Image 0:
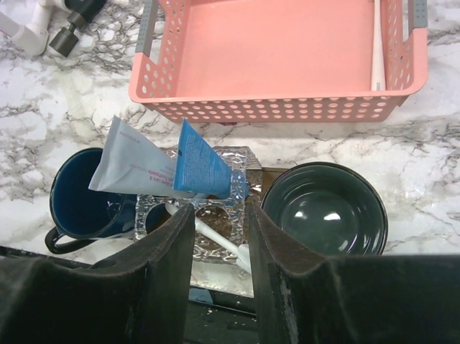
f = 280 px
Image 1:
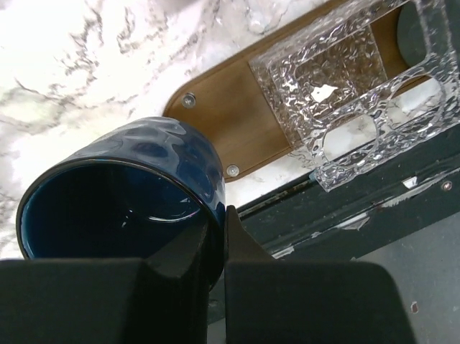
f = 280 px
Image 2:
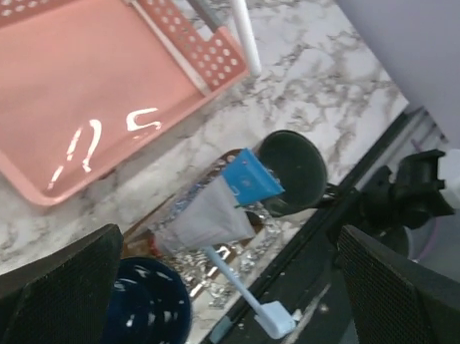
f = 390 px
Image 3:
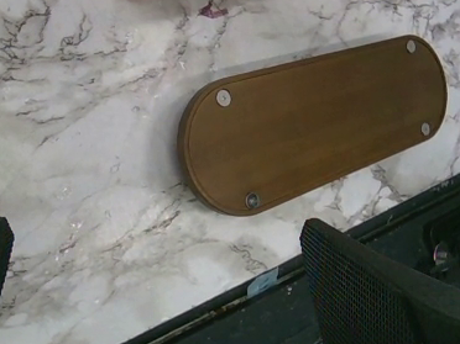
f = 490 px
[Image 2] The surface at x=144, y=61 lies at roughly 51 cm from the camera.
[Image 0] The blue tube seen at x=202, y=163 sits 20 cm from the camera.
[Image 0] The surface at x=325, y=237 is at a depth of 28 cm.
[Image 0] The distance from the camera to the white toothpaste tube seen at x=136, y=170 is 20 cm.
